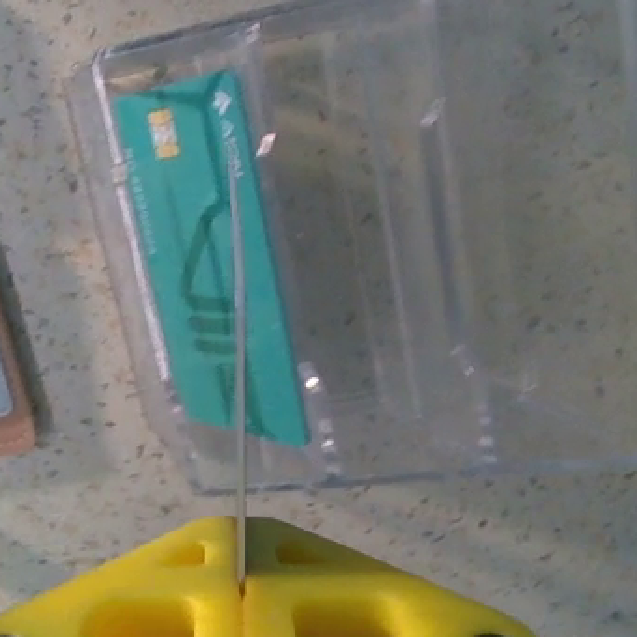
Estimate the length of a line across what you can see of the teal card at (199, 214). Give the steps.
True size ≈ 7.2 cm
Endpoints: (173, 82), (233, 384)
Apparent size = sqrt((233 - 173)^2 + (384 - 82)^2) = 308 px
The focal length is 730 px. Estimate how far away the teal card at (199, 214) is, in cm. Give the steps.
Depth = focal length * true size / apparent size = 730 * 7.2 / 308 = 17.1 cm
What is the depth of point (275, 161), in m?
0.197
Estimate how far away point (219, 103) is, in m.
0.153
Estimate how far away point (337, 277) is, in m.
0.204
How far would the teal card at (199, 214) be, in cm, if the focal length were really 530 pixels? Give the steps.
Depth = focal length * true size / apparent size = 530 * 7.2 / 308 = 12.4 cm
